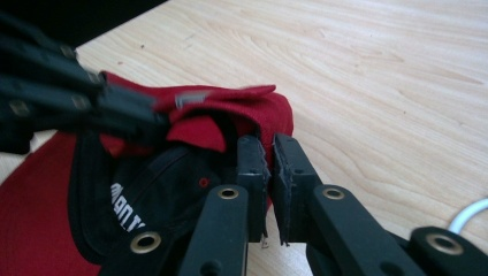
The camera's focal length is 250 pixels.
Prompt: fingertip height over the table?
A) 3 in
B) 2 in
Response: A

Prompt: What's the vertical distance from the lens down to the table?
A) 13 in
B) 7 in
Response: B

